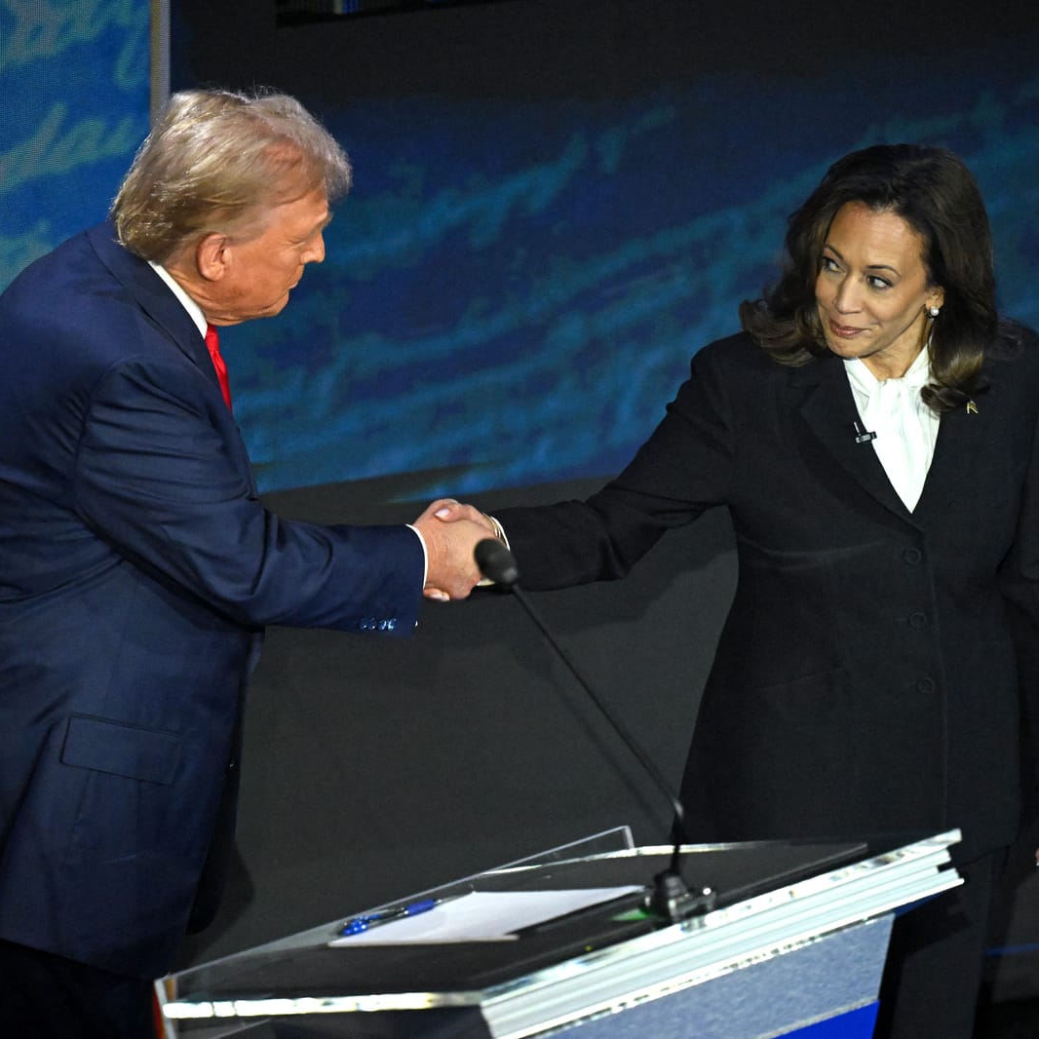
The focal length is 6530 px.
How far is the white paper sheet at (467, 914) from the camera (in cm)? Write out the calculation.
Edge pixels: (330, 944), (643, 887)
Real span ≈ 32.4 cm
Span in the image = √((643 − 330)² + (944 − 887)²) = 318 px
Depth = focal length × real span ÷ span in the image = 6530 × 32.4 ÷ 318 = 665.3 cm
